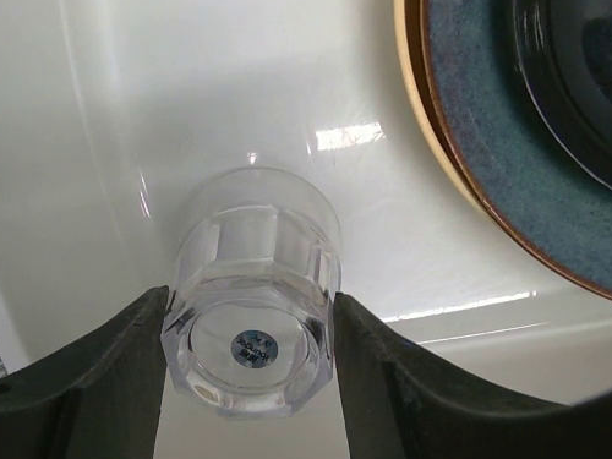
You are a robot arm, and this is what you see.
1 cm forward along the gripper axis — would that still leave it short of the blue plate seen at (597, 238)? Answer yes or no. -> Yes.
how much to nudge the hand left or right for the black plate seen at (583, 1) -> Right by 10.5 cm.
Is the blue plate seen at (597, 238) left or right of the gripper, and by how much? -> Right by 11.7 cm.
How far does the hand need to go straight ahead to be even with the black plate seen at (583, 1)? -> 7.5 cm.
